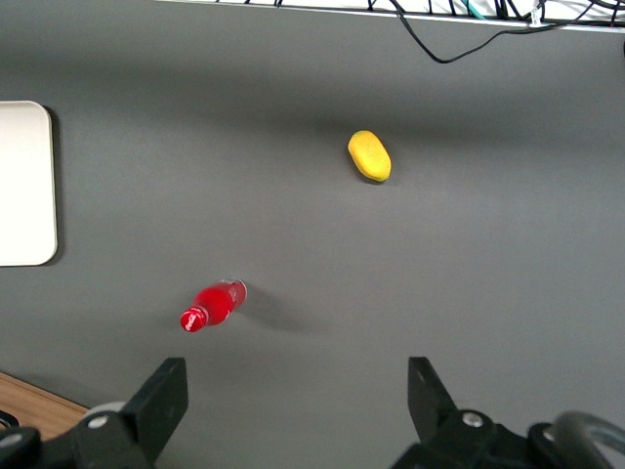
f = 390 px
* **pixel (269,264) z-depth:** 25.1 inches.
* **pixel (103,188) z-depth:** 25.1 inches.
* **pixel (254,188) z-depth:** 24.8 inches.
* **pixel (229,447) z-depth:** 26.3 inches.
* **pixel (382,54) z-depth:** 24.2 inches.
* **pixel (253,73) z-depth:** 24.4 inches.
